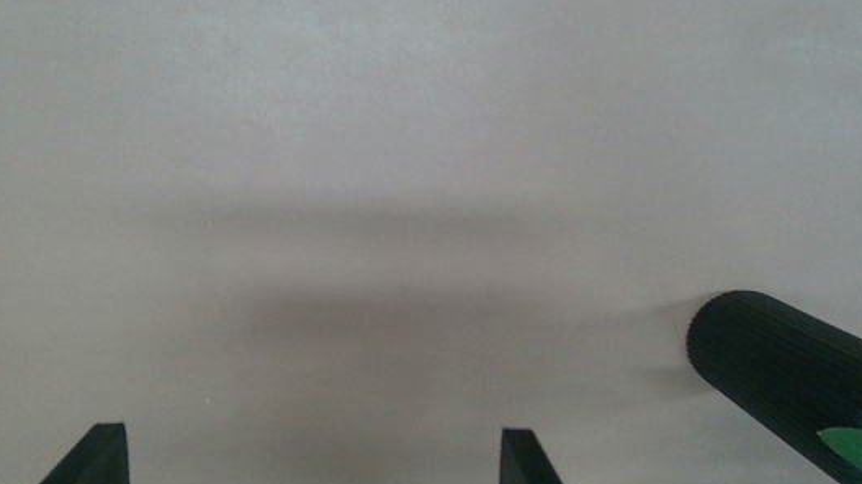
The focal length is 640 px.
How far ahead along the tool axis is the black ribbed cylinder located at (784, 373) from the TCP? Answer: roughly 28.5 centimeters
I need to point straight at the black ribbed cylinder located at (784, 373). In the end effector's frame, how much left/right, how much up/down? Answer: right 32.4 centimeters / down 9.4 centimeters
